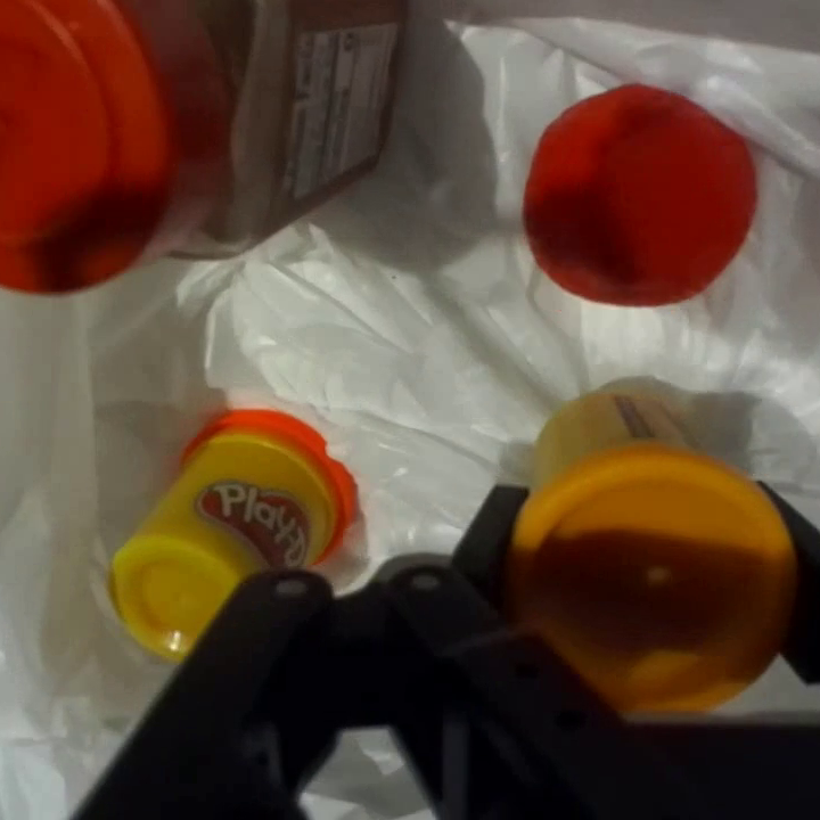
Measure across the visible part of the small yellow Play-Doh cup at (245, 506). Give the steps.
Actual size ≈ 6.6 cm
Edge pixels: (111, 604), (326, 448)
Size in pixels = sqrt((326 - 111)^2 + (604 - 448)^2) = 266 px
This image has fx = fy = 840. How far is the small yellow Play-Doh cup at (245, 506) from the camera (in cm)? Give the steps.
Distance from the camera = focal length * actual size / size in pixels = 840 * 6.6 / 266 = 20.8 cm
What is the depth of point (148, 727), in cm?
9.2
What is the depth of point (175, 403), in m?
0.227
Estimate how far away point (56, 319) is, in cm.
17.7
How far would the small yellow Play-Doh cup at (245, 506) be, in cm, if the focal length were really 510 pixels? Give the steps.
Distance from the camera = focal length * actual size / size in pixels = 510 * 6.6 / 266 = 12.7 cm
